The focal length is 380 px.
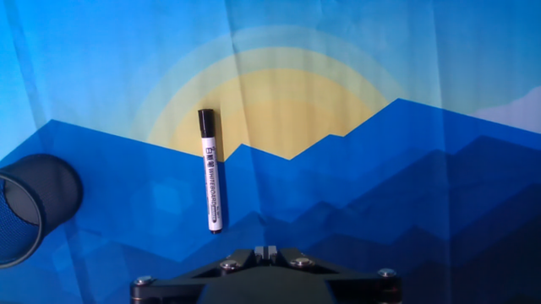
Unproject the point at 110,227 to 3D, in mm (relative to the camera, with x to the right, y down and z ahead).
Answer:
(-186, 90, 437)

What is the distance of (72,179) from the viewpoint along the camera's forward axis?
41.9 centimetres

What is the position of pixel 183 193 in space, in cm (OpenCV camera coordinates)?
(-10.3, 5.2, 43.9)

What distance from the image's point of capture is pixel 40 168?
381 millimetres

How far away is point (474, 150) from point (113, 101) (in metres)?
0.424

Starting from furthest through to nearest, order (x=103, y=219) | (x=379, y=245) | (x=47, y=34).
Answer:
(x=379, y=245), (x=103, y=219), (x=47, y=34)

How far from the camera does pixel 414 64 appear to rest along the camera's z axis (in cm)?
44.2

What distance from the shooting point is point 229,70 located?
42.3 cm

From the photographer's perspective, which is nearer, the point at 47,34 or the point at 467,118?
the point at 47,34

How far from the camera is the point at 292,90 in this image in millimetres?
433

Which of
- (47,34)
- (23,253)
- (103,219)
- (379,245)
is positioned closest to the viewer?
(23,253)

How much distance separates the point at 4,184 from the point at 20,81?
0.372 ft

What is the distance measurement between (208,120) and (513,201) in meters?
0.391

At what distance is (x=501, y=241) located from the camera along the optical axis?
489 millimetres

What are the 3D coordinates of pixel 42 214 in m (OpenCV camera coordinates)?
(-0.203, 0.057, 0.337)

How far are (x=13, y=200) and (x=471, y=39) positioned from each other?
547mm

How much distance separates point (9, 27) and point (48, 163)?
14.6cm

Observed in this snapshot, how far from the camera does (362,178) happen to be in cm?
45.7

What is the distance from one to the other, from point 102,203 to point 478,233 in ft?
1.498

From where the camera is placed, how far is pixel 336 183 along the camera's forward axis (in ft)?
1.493

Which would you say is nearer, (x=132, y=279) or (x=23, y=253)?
(x=23, y=253)

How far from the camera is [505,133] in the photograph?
466 millimetres

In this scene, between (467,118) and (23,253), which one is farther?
(467,118)
